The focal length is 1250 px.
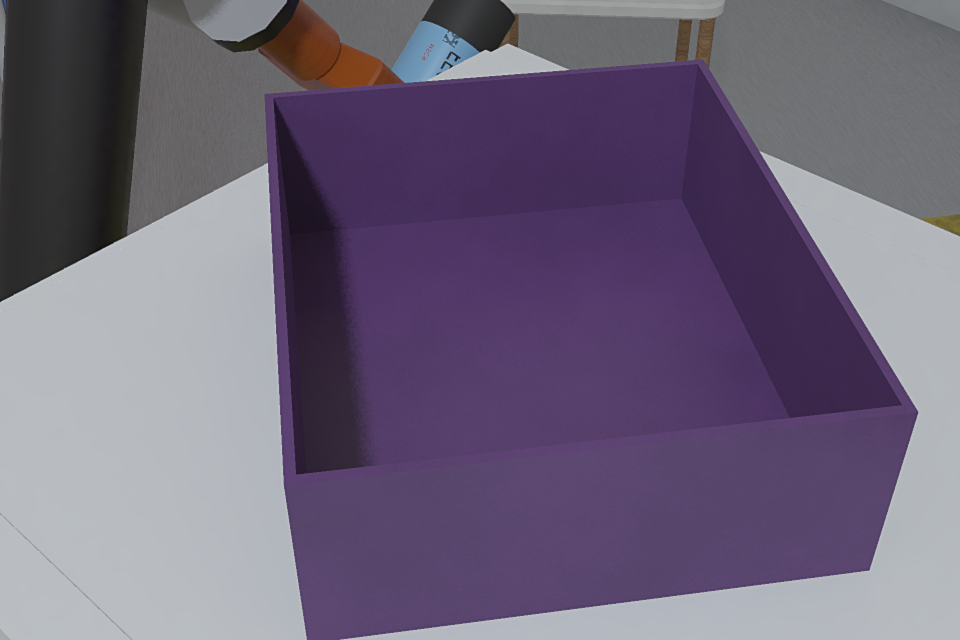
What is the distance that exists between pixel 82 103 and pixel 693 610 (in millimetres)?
487

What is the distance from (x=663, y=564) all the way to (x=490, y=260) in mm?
129

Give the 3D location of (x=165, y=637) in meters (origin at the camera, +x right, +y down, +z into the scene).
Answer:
(-0.070, 0.070, 0.277)

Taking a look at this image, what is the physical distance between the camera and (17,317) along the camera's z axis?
362 mm

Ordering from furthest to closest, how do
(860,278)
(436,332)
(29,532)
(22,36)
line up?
(22,36) > (860,278) > (436,332) > (29,532)

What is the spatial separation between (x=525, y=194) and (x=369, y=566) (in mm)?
163

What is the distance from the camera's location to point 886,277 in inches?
14.79

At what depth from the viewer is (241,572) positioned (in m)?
0.29

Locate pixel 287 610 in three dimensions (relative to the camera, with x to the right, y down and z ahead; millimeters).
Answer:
(-43, 65, 282)

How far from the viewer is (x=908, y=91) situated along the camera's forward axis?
116.95 inches

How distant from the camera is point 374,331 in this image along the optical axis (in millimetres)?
352

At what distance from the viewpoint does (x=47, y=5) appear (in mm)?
632

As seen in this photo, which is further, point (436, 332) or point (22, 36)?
point (22, 36)

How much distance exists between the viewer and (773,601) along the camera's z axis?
0.28 meters

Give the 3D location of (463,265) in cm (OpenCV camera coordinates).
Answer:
(-0.5, -1.6, 37.5)

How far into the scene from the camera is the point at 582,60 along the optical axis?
3.09 meters

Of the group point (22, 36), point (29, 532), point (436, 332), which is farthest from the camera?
point (22, 36)

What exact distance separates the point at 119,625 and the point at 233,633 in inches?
1.02

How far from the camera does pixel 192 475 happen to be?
0.31 metres

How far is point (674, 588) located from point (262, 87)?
2.83 metres

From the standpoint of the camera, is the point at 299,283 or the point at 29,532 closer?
the point at 29,532

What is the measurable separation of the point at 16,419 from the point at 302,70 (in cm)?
52.9
